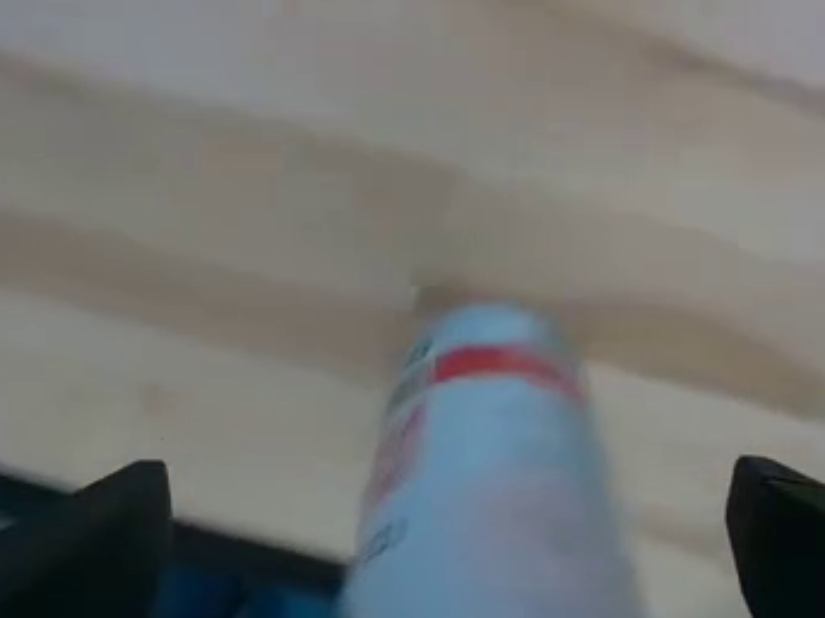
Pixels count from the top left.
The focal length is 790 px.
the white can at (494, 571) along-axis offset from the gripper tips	13 mm.
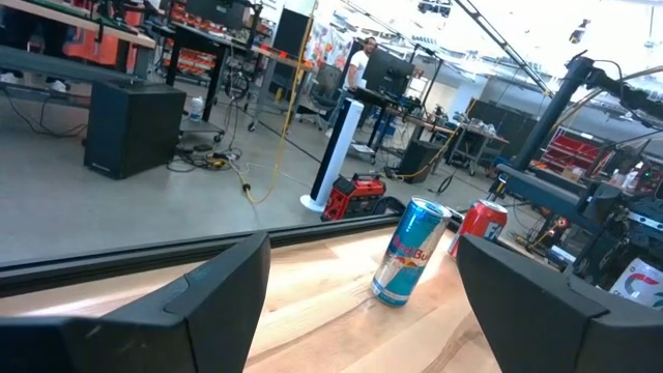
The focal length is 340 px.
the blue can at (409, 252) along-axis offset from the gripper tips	248 mm.
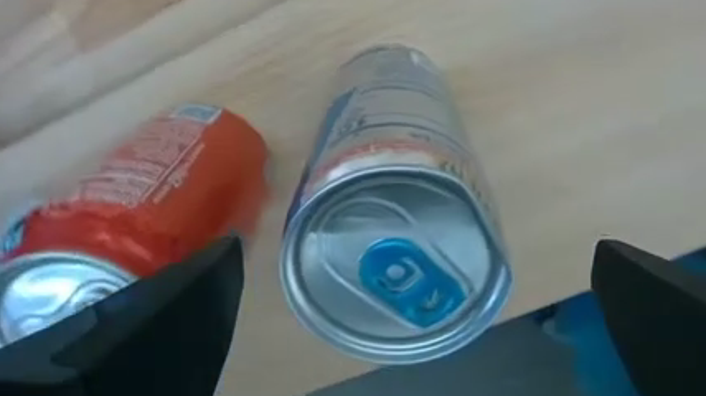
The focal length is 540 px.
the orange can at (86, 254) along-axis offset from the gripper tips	19 mm.
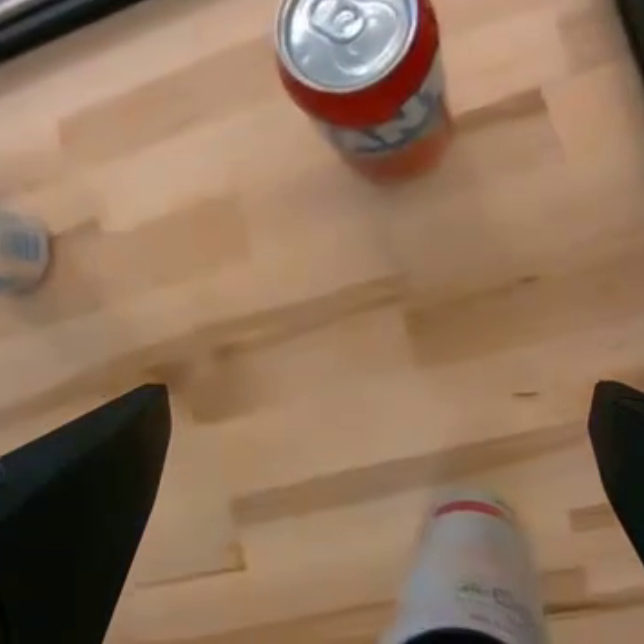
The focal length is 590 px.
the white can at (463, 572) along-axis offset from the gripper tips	67 mm.
